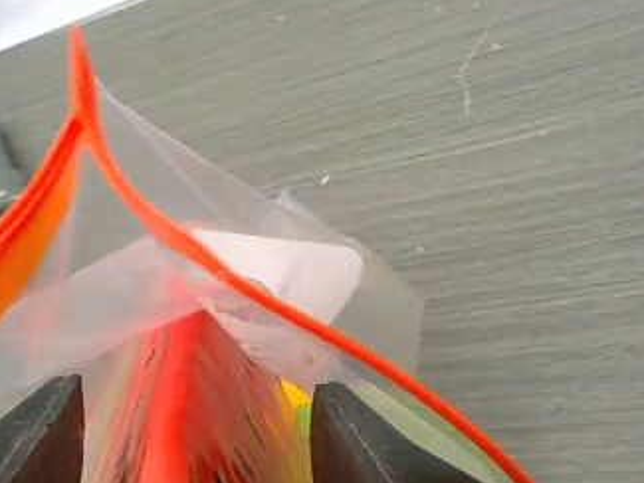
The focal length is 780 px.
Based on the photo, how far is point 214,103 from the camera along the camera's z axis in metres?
0.51

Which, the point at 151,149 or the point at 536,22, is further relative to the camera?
the point at 151,149

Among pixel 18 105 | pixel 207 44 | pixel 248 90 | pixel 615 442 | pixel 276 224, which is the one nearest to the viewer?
pixel 615 442

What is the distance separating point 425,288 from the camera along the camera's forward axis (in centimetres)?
37.6

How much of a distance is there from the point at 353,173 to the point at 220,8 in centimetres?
20.3

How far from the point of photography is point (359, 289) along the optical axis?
1.232 ft

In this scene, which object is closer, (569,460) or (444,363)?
(569,460)

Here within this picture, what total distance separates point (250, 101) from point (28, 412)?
1.294 ft

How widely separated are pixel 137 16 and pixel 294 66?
17.6 cm

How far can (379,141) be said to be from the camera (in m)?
0.43

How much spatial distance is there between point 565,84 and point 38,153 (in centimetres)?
36.6

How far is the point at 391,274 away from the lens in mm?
386

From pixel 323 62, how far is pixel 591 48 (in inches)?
5.96

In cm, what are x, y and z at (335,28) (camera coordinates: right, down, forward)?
(0.7, -13.0, 49.7)

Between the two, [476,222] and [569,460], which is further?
[476,222]

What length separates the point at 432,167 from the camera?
41.0cm

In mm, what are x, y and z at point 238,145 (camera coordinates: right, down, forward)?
(-52, -58, 480)

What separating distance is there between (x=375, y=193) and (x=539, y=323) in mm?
114

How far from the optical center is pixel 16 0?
656 millimetres

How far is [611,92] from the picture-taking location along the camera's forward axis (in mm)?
391

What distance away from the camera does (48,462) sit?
0.352 ft

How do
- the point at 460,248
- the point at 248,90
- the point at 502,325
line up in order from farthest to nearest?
1. the point at 248,90
2. the point at 460,248
3. the point at 502,325

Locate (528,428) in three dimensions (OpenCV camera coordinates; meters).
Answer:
(0.082, 0.076, 0.323)
